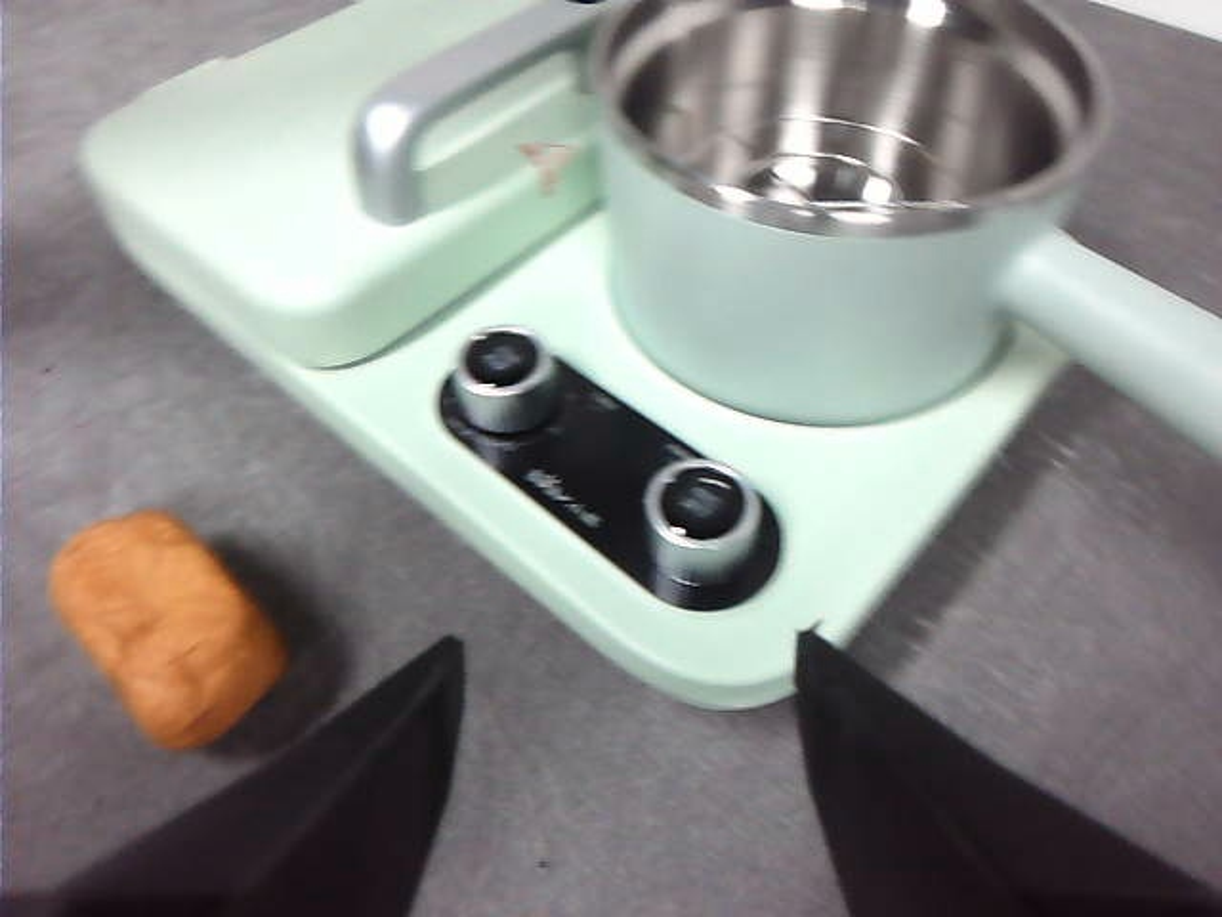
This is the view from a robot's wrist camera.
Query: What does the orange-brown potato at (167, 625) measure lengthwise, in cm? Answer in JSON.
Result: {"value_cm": 8.2}
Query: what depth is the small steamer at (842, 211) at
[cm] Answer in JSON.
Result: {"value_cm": 22.7}
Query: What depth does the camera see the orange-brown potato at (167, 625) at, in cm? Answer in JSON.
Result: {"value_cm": 26.0}
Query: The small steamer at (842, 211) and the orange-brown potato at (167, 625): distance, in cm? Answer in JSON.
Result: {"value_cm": 22.9}
